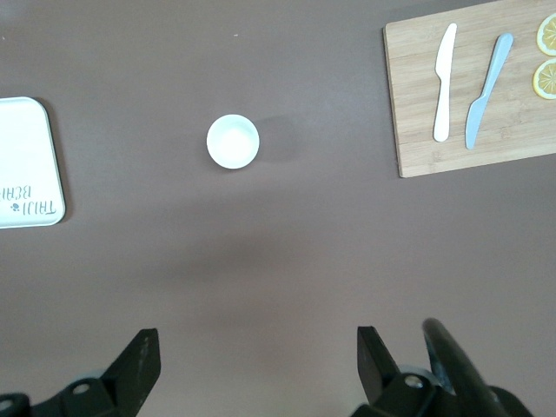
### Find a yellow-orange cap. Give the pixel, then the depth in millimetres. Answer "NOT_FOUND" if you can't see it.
NOT_FOUND

### Where in the image can you see a cream tray? Answer "NOT_FOUND" if you can't see it.
25,165

### Depth estimate for the wooden cutting board, please. Answer "NOT_FOUND" if you can't see it.
516 mm from the camera.

### Need depth of point 398,188 from the camera.
The depth is 562 mm.

